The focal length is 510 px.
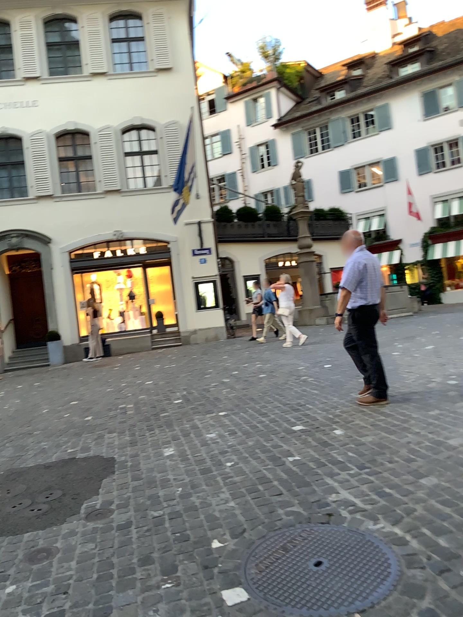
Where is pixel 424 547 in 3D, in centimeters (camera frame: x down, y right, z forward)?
(114, 90, 237)

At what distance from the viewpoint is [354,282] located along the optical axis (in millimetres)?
4660

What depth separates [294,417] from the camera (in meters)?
4.70

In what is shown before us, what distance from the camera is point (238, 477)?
11.2ft

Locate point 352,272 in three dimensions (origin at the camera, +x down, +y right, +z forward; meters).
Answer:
(-0.27, 1.11, 4.66)

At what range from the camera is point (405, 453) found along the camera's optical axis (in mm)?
3482

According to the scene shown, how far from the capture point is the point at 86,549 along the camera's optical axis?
2703mm

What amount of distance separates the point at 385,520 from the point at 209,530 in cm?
92

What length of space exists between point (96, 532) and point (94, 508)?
1.09 ft

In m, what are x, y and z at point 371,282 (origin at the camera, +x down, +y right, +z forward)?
(-0.18, 1.29, 4.67)

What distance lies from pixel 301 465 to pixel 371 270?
2.00m

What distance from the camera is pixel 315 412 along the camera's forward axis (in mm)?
4750

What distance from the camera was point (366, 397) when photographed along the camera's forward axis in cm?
473

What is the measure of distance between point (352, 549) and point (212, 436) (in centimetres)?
211

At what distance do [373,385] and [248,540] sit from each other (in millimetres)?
2461

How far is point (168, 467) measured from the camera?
147 inches

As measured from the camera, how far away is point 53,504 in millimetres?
3357
